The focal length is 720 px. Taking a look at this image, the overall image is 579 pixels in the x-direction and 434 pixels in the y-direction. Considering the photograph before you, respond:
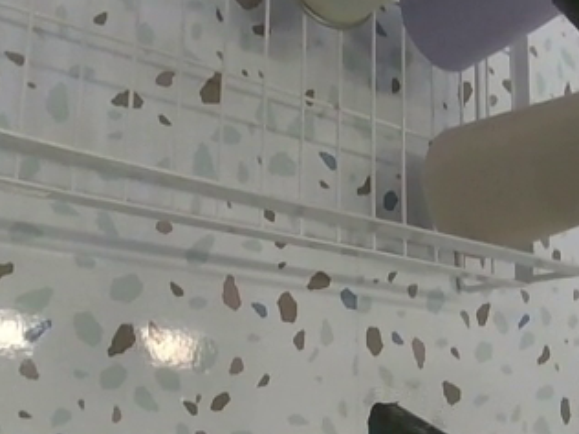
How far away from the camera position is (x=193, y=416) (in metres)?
0.380

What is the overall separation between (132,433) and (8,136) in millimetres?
180

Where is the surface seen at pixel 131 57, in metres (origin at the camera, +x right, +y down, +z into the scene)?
(-0.090, -0.090, 0.408)

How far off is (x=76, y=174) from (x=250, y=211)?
0.361 ft

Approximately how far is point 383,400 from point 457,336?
0.085m

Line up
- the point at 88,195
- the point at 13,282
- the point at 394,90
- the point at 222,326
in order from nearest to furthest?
1. the point at 13,282
2. the point at 88,195
3. the point at 222,326
4. the point at 394,90

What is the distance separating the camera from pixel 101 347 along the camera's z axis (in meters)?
0.358

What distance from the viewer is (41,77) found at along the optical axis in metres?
0.372

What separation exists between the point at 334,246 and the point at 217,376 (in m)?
0.118

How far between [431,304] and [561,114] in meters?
0.161

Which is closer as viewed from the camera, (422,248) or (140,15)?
(140,15)

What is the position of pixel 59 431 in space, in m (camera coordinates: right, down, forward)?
(-0.113, 0.105, 0.333)

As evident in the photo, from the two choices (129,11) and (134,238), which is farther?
(129,11)

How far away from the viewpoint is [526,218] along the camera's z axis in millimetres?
427

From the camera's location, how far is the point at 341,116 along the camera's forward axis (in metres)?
0.497

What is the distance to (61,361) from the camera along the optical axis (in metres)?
0.343

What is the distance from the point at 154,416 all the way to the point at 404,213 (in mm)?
234

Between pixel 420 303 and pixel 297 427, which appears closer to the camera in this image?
pixel 297 427

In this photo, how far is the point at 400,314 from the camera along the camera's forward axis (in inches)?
19.29

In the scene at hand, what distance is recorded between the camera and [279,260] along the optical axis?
1.441ft

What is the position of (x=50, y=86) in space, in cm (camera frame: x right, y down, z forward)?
(-12.7, -6.9, 37.5)

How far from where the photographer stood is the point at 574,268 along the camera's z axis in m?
0.423

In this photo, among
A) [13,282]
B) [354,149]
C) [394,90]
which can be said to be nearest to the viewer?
[13,282]
